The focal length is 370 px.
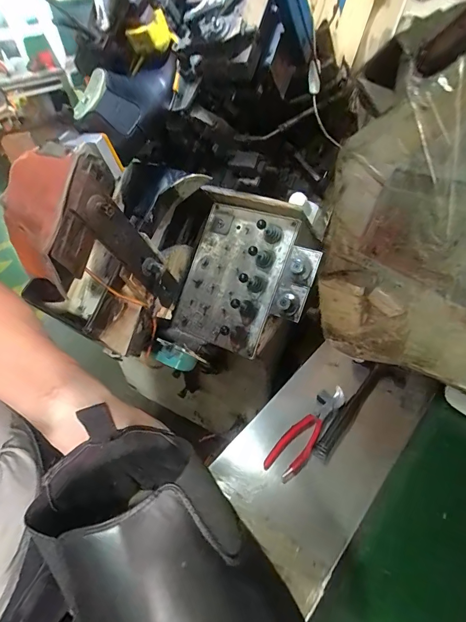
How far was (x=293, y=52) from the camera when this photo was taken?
73.1cm

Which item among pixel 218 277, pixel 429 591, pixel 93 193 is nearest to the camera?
pixel 429 591

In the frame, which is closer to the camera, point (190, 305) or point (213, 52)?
point (213, 52)

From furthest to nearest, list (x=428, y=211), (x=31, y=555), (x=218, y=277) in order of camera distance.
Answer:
(x=218, y=277) > (x=31, y=555) > (x=428, y=211)

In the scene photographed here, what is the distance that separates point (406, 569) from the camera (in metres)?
0.495

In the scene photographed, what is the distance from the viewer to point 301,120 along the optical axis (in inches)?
39.24

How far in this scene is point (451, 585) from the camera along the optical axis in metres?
0.479

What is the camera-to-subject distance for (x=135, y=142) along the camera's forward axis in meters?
1.077

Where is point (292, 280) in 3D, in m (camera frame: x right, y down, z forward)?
(0.134, -0.069, 0.823)

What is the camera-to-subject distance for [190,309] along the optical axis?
0.923 m

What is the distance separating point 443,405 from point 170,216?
68.2 centimetres

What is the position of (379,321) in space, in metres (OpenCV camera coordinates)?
(0.101, 0.007, 0.251)

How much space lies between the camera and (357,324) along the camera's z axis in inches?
10.39

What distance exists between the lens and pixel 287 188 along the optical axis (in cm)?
101.2

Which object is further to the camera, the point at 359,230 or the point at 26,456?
the point at 26,456

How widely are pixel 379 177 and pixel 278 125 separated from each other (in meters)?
0.683

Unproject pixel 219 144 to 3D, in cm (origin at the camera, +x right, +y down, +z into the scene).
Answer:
(-3.2, -40.4, 88.7)

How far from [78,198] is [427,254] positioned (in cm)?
56.2

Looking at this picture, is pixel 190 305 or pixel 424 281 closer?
pixel 424 281

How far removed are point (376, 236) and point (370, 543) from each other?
0.486m

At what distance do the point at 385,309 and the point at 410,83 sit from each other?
12.9 centimetres

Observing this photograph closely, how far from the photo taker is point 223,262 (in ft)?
2.985

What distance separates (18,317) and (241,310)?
21.32 inches
